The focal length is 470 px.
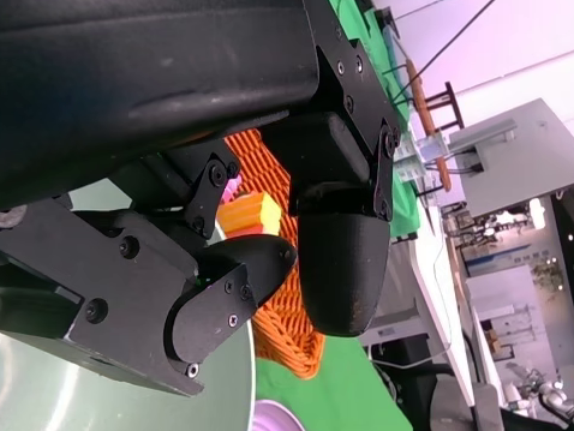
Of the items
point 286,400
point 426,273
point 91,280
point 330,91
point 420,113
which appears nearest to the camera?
point 91,280

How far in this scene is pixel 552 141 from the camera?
1439mm

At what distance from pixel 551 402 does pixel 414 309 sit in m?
1.538

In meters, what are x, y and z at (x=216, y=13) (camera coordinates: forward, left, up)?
(0.085, 0.012, 0.036)

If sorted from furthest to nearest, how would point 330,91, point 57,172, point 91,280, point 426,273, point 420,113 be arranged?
point 426,273, point 420,113, point 330,91, point 91,280, point 57,172

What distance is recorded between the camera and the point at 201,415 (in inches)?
10.12

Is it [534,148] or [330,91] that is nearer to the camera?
[330,91]

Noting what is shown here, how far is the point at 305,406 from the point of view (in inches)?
20.12

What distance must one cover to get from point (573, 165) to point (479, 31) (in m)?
0.825

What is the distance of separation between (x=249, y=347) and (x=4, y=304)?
0.175m

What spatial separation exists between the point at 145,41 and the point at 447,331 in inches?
57.53

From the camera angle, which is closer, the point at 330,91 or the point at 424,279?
the point at 330,91

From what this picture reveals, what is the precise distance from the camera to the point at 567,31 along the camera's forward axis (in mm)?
1864

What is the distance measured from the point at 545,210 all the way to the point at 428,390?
407.8 cm

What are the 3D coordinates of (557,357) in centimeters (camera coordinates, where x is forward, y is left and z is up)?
(493.6, -302.0, -158.2)

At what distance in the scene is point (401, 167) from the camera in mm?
1053

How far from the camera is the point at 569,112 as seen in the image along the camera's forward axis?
7.067 feet

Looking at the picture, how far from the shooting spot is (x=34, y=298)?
0.094 metres

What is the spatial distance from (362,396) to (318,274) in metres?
0.604

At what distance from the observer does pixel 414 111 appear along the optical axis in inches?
46.87

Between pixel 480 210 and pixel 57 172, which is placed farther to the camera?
pixel 480 210

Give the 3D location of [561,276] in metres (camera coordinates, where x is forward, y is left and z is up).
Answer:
(5.019, -3.095, -0.689)

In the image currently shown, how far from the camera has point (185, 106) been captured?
0.261ft
